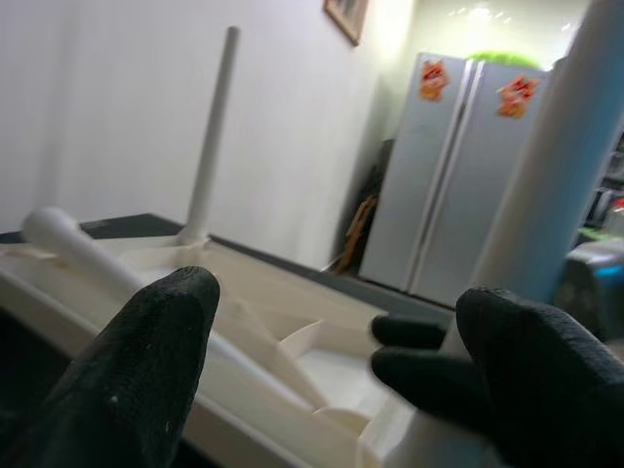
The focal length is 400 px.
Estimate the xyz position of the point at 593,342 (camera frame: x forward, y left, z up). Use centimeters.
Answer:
(6.8, -4.8, -1.8)

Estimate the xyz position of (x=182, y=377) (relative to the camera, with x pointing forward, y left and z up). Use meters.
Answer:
(0.073, 0.025, -0.027)

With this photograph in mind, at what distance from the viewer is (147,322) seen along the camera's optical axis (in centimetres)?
6.9

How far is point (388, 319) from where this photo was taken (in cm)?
20.7

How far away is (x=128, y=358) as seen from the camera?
0.203 feet

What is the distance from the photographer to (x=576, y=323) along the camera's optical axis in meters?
0.074

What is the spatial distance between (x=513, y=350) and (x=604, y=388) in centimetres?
1.7

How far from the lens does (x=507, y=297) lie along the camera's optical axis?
3.47 inches

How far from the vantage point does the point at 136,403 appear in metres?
0.059

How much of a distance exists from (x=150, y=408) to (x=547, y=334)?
6.9 centimetres

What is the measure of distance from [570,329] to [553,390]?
0.45 inches

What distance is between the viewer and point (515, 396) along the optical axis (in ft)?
0.249

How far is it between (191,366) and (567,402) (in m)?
0.067

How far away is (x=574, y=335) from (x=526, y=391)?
0.014 m

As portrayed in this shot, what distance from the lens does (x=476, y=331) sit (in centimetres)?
9.2

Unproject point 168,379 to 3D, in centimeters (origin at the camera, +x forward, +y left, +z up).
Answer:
(6.8, 2.6, -2.5)

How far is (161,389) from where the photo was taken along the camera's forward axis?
2.60 inches
